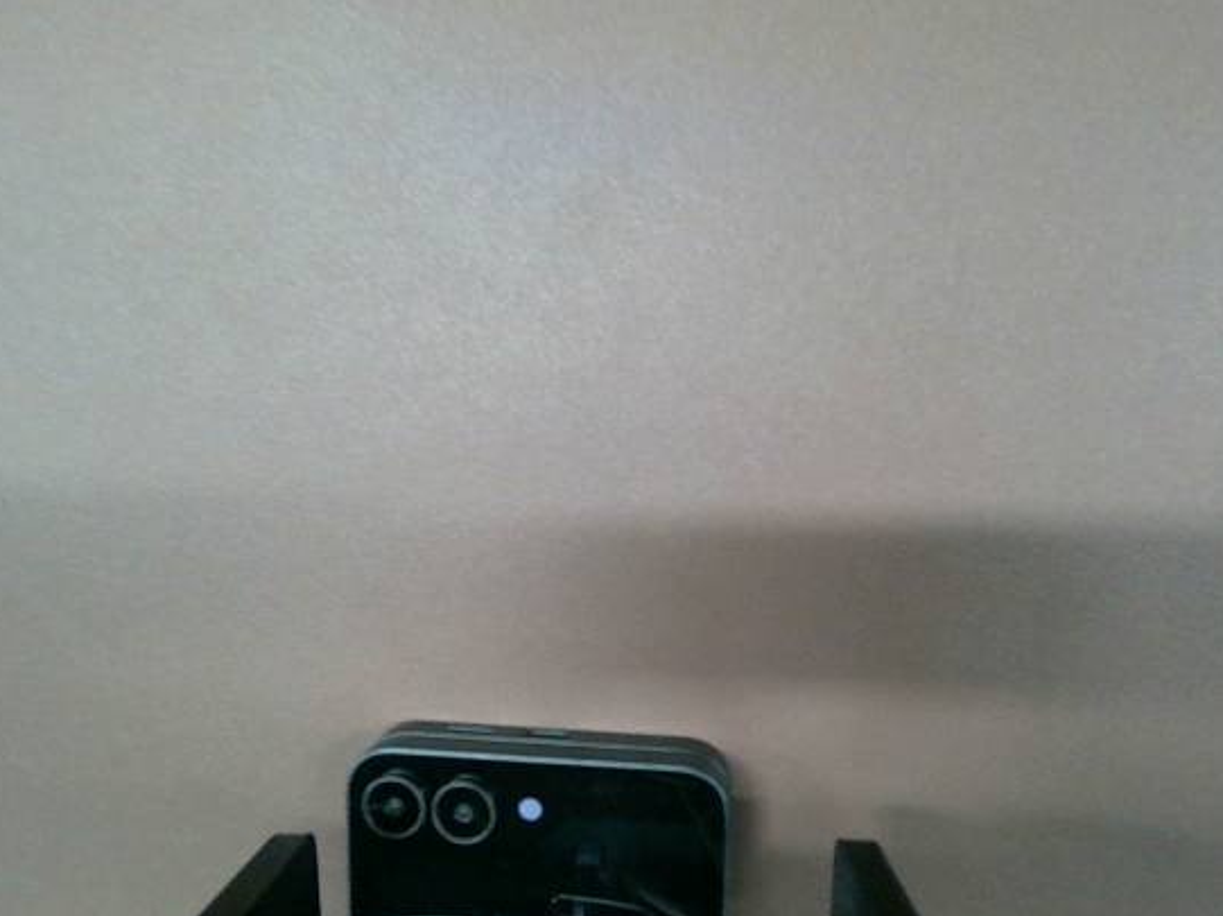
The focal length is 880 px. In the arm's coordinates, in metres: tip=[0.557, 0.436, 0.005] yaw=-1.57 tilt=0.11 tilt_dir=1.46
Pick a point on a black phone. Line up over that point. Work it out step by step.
Black phone: pixel (539, 903)
Going straight down, the gripper lands at: (583, 860)
Error right in the image ~ -0.007 m
Error up in the image ~ -0.006 m
Image right, in the arm's axes = (cos(yaw), sin(yaw)) = (cos(-1.57), sin(-1.57)) = (0.001, -1.000)
Image up, in the arm's axes = (-sin(yaw), cos(yaw)) = (1.000, 0.001)
Move = error right * image right + error up * image up = -0.007 * (0.001, -1.000) + (-0.006) * (1.000, 0.001) = (-0.006, 0.007) m
Target = tip + move = (0.557, 0.436) + (-0.006, 0.007) = (0.551, 0.443) m
Distance to move = sqrt((-0.006)**2 + 0.007**2) = 0.009 m
Lined up already (within 0.02 m)? 0.009 < 0.02, so yes
